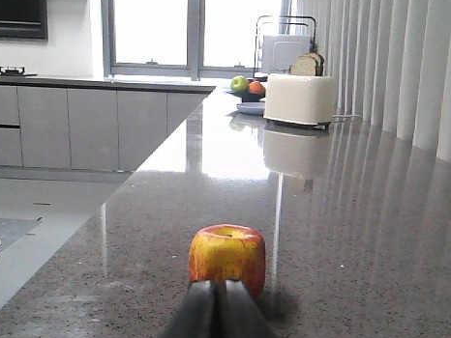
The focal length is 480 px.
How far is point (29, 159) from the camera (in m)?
4.26
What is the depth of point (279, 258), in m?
0.51
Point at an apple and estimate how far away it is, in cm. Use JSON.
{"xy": [227, 258], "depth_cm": 38.0}
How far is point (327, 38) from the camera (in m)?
2.67
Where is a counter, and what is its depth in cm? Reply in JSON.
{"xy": [392, 306], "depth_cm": 41.8}
